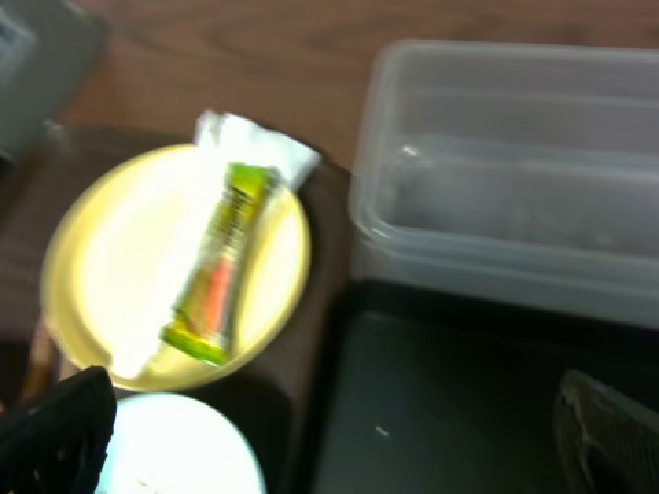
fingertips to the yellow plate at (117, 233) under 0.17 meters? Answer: No
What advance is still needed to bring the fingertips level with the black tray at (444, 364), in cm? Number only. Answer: 15.3
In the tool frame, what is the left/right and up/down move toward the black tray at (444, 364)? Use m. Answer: right by 0.072 / down by 0.114
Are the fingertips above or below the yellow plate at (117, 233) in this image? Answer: Below
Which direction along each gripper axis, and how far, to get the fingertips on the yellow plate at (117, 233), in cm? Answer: left by 16.4 / down by 6.3 / forward by 24.2
